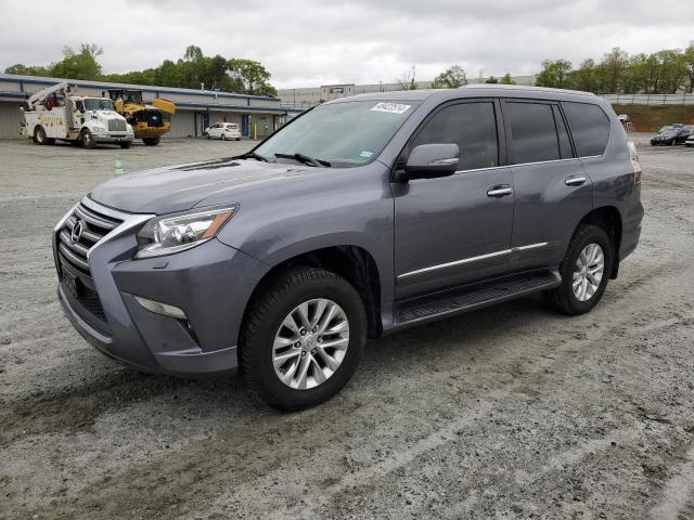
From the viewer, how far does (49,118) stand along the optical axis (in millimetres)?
31484

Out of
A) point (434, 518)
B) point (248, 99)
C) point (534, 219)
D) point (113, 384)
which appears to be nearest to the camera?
point (434, 518)

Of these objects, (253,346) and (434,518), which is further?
(253,346)

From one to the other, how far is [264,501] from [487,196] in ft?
8.35

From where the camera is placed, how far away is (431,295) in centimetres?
404

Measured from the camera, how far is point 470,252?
414 centimetres

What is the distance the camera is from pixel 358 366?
405 cm

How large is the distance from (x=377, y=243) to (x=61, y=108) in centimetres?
3191

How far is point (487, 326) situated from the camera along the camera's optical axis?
16.5 ft

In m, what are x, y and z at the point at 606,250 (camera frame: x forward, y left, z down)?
(5.33, -2.33, -0.08)

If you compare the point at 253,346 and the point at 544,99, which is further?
the point at 544,99

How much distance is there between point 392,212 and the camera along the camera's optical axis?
12.0 feet

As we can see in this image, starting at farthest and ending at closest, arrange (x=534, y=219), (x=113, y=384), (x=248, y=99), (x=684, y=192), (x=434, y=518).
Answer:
(x=248, y=99), (x=684, y=192), (x=534, y=219), (x=113, y=384), (x=434, y=518)

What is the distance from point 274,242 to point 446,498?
4.97ft

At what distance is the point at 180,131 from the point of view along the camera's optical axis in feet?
178

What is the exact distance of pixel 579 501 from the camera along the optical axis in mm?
2695

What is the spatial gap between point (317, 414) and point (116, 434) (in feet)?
3.60

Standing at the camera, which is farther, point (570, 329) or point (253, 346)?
point (570, 329)

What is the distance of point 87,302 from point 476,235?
2527mm

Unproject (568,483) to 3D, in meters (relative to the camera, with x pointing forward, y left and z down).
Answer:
(2.82, -1.05, 1.06)

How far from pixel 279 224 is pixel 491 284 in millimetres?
1954

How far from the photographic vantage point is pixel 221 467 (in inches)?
115

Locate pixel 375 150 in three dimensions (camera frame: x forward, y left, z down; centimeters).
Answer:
(385, -19, -71)
